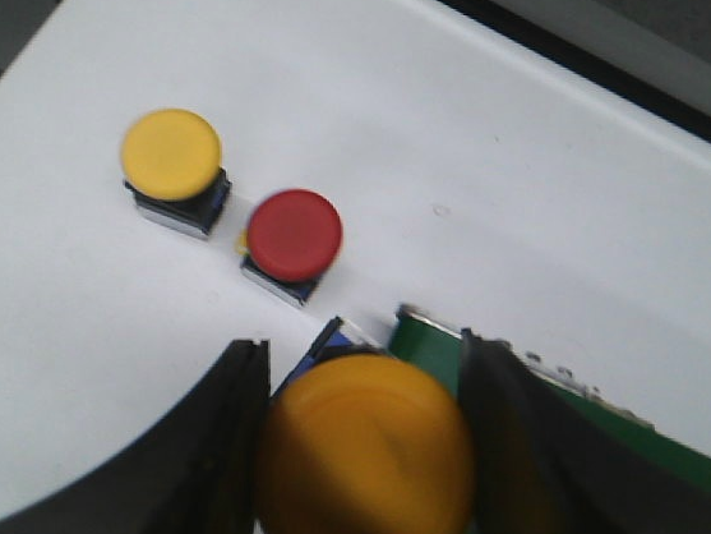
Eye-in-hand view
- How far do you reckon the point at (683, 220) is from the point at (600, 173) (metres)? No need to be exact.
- 0.05 m
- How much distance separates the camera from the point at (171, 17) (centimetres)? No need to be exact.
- 34 cm from the camera.
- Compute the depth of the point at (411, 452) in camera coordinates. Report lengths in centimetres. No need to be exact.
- 11 cm.
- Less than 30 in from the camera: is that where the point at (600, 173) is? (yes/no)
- Yes.
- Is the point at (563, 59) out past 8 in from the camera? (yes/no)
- Yes.
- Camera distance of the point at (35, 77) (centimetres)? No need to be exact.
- 32 cm or so.
